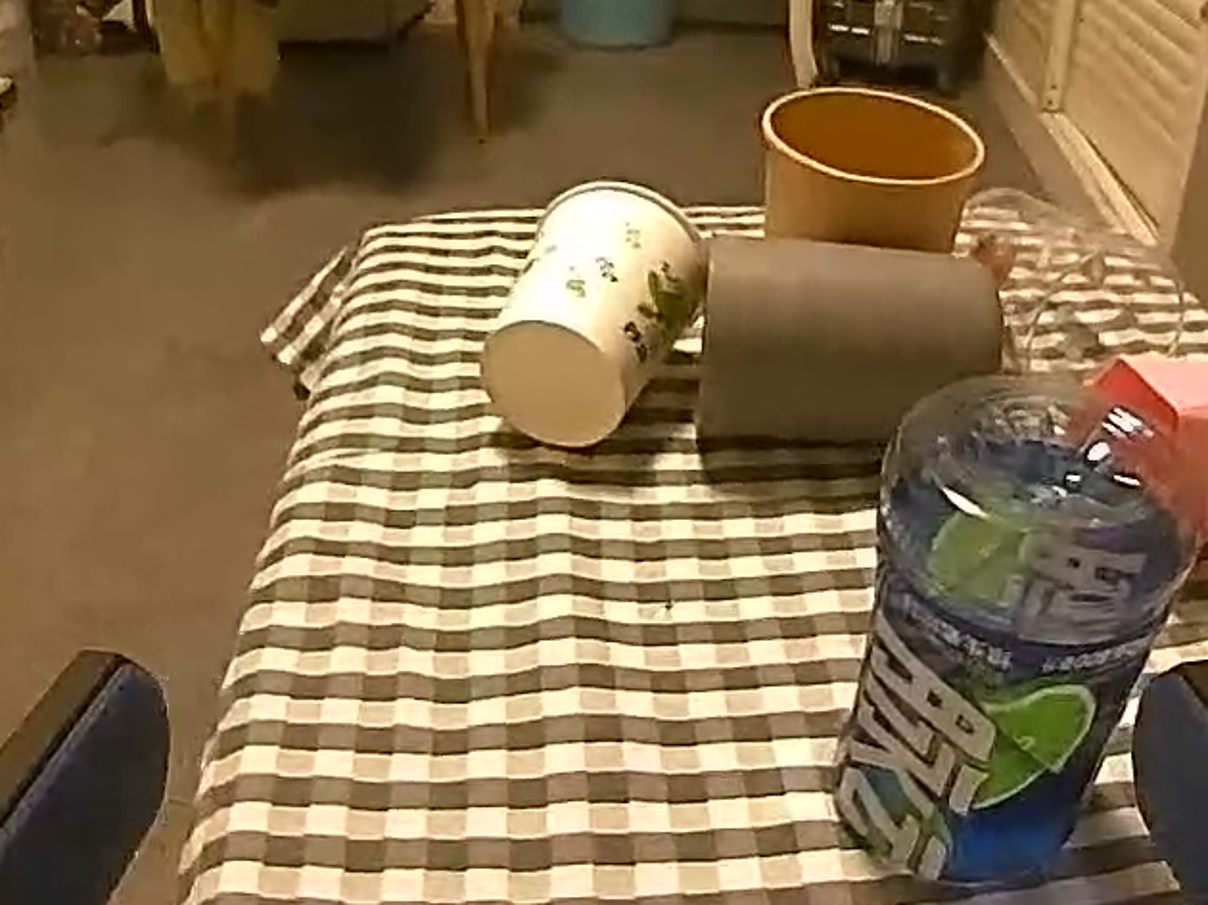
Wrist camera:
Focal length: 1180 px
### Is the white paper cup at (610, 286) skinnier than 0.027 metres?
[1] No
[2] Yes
1

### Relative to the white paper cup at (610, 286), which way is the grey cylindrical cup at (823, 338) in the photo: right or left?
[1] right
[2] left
1

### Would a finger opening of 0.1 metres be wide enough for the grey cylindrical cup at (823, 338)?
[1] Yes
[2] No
1

